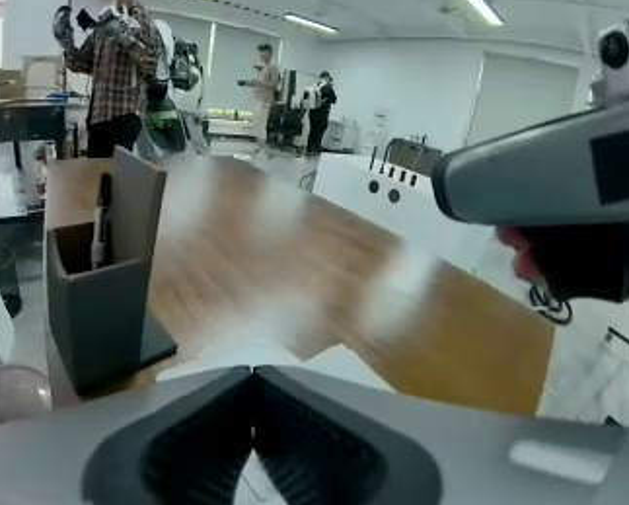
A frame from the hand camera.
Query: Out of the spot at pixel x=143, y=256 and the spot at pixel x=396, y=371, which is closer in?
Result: the spot at pixel x=143, y=256
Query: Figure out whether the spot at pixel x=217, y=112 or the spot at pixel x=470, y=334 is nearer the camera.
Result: the spot at pixel x=470, y=334
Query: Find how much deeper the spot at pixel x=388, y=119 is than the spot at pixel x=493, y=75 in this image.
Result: 4.0 ft
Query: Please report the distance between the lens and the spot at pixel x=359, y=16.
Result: 13.8 ft
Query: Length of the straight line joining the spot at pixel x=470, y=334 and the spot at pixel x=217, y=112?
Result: 17.4 ft
